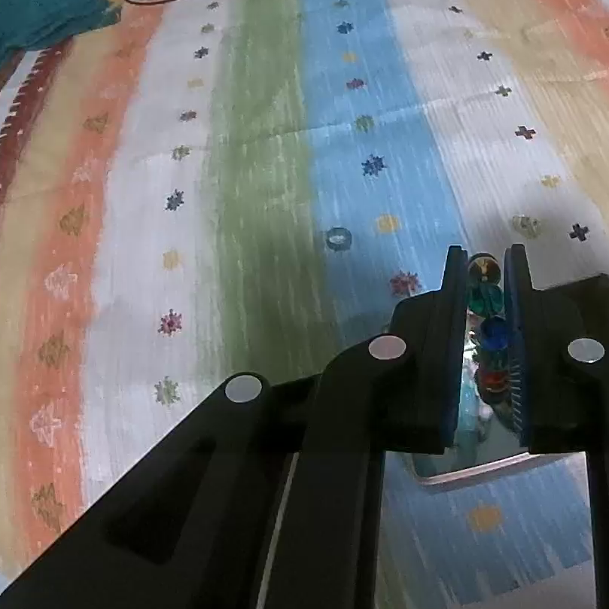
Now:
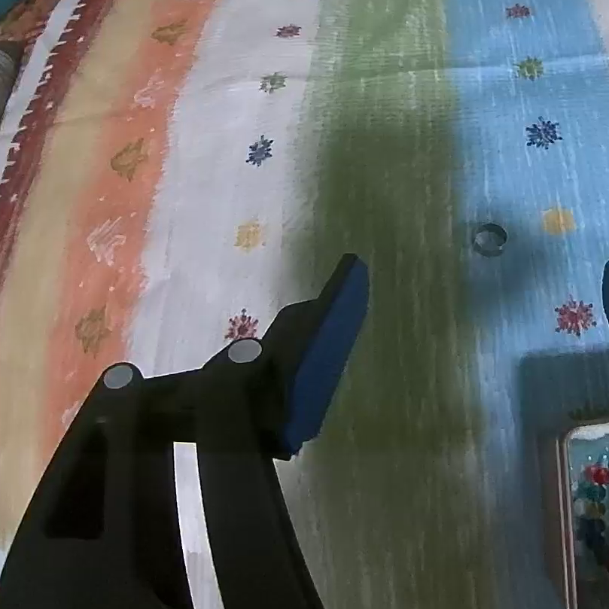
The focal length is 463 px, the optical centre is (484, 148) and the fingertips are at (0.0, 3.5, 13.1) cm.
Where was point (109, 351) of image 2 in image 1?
[69, 362]
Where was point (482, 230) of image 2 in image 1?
[334, 234]
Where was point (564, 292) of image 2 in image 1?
[395, 269]
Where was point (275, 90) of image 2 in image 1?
[183, 158]
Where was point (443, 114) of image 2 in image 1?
[303, 163]
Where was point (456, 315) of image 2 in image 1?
[319, 294]
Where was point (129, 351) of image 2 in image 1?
[86, 358]
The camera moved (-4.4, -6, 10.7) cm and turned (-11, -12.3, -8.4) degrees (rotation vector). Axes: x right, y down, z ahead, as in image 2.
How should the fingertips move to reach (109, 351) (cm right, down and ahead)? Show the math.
Match in image 1: (69, 362)
Lens distortion: large, but it mostly cancels out here
Without the rotation = (69, 362) rotated by (11, 12.3, 8.4) degrees = (221, 196)
Parallax in y = 196 - 351 = -155 px
Pixels from centre = 196 - 148 = 48 px
Depth = (focal length * move down - pixels from centre * move ahead) / parallax = (463 * (-6) - 48 * 10.7) / (-155) = (-2778 - 513.6) / (-155) = -3291.6 / (-155) = 21.2 cm
Right of the camera ~ -25.3 cm
Down from the camera ~ 13.7 cm
Offset = (right, down, depth) - fingertips = (-25.3, 13.7, 21.2) - (0.0, 3.5, 13.1) = (-25.3, 10.2, 8.1) cm
If I closed now, would that point be between the fingertips? no
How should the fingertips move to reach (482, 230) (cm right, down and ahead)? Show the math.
Match in image 1: (334, 234)
Lens distortion: small
Without the rotation = (334, 234) rotated by (11, 12.3, 8.4) degrees = (435, 128)
Parallax in y = 128 - 230 = -102 px
Pixels from centre = 128 - 148 = -20 px
Depth = (focal length * move down - pixels from centre * move ahead) / parallax = (463 * (-6) - (-20) * 10.7) / (-102) = (-2778 - (-214)) / (-102) = -2564 / (-102) = 25.1 cm
Right of the camera = (x - centre x) * depth / focal length = (482 - 484) * 25.1 / 463 = -0.1 cm
Down from the camera = (y - centre y) * depth / focal length = (230 - 148) * 25.1 / 463 = 4.4 cm
Offset = (right, down, depth) - fingertips = (-0.1, 4.4, 25.1) - (0.0, 3.5, 13.1) = (-0.1, 0.9, 12.0) cm
If I closed now, would that point be between the fingertips? no
